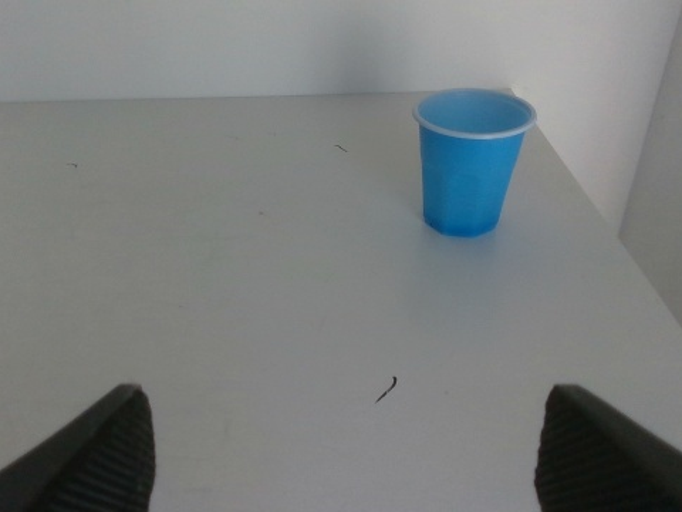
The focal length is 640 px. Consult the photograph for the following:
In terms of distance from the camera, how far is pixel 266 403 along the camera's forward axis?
1.012ft

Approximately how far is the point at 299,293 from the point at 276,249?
49 mm

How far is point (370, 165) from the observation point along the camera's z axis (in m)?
0.516

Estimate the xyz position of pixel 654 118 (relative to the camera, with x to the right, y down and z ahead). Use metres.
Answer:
(0.315, -0.138, 0.664)

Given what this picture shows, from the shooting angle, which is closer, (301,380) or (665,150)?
(301,380)

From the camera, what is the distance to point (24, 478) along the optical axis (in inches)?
3.14

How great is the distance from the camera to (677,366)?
330 millimetres

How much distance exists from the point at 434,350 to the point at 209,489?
0.135 metres

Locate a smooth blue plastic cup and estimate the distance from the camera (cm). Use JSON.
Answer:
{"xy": [472, 160], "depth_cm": 38.2}

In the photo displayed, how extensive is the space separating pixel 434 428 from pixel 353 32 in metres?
0.423

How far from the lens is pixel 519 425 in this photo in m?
0.298

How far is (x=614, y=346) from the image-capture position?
0.342 m

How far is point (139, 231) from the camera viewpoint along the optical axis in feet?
1.420

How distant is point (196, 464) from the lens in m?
0.279

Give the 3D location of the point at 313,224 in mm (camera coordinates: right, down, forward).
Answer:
(-19, -22, 443)

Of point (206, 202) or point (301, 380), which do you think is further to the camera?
point (206, 202)

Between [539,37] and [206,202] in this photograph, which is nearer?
[206,202]

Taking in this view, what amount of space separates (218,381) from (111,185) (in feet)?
0.761
